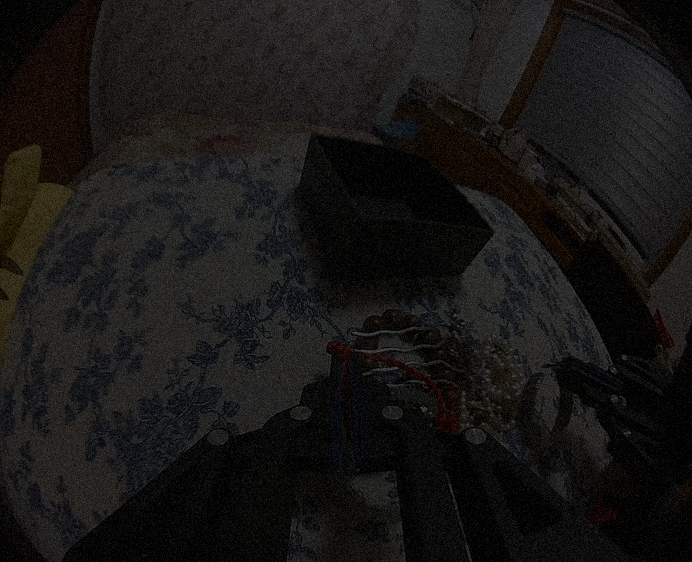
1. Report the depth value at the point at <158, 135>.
74.3 cm
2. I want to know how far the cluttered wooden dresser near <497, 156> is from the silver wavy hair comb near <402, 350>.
160.8 cm
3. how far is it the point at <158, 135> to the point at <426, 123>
172.6 cm
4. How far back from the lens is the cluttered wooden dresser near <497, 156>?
122.4 cm
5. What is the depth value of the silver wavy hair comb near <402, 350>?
16.4 cm
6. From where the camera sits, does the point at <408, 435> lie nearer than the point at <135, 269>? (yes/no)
yes
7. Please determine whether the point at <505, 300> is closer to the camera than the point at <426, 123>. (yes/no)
yes
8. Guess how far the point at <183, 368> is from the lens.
11.7 cm
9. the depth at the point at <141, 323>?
12.1 cm
